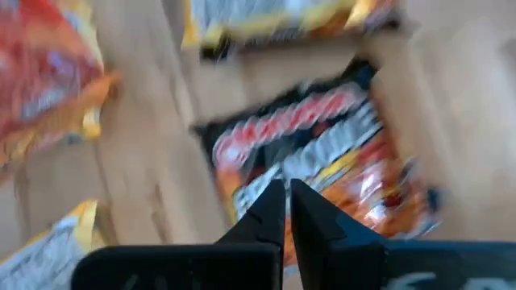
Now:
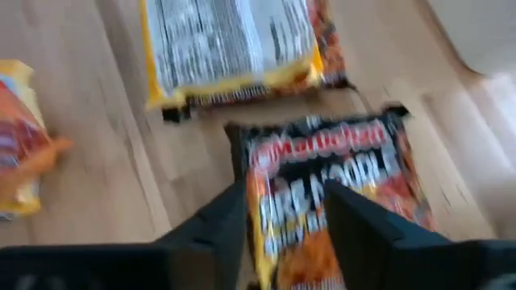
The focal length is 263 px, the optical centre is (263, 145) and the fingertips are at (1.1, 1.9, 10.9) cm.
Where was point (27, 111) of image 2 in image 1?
[87, 47]
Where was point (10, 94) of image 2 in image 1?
[73, 30]
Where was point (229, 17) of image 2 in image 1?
out of view
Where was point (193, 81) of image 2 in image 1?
[224, 18]
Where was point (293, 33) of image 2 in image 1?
out of view
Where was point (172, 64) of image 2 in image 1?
[207, 1]
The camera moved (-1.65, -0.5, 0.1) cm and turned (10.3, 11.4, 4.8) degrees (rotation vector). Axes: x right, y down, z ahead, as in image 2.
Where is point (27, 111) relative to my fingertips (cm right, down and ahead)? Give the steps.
In image 1: (87, 47)
Lens distortion: small
Corrected for the turn = (87, 47) rotated by (-10.3, -11.4, -4.8) degrees = (3, 105)
Shift in x = 3 - 27 = -24 px
Pixels from centre = 3 - 263 = -260 px
Depth = (focal length * move right - pixels from centre * move ahead) / shift = (263 * (-1.65) - (-260) * 0.1) / (-24) = (-433.95 - (-26)) / (-24) = -407.95 / (-24) = 17.0 cm
Right of the camera ~ -15.5 cm
Down from the camera ~ -2.2 cm
Offset = (right, down, depth) - fingertips = (-15.5, -2.2, 17.0) - (1.1, 1.9, 10.9) = (-16.6, -4.1, 6.1) cm
Between the fingers? no
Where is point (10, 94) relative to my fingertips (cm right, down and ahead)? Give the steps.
In image 1: (73, 30)
Lens distortion: small
Corrected for the turn = (73, 30) rotated by (-10.3, -11.4, -4.8) degrees = (-14, 87)
Shift in x = -14 - 10 = -24 px
Pixels from centre = -14 - 263 = -277 px
Depth = (focal length * move right - pixels from centre * move ahead) / shift = (263 * (-1.65) - (-277) * 0.1) / (-24) = (-433.95 - (-27.7)) / (-24) = -406.25 / (-24) = 16.9 cm
Right of the camera ~ -16.5 cm
Down from the camera ~ -3.3 cm
Offset = (right, down, depth) - fingertips = (-16.5, -3.3, 16.9) - (1.1, 1.9, 10.9) = (-17.6, -5.2, 6.0) cm
Between the fingers? no
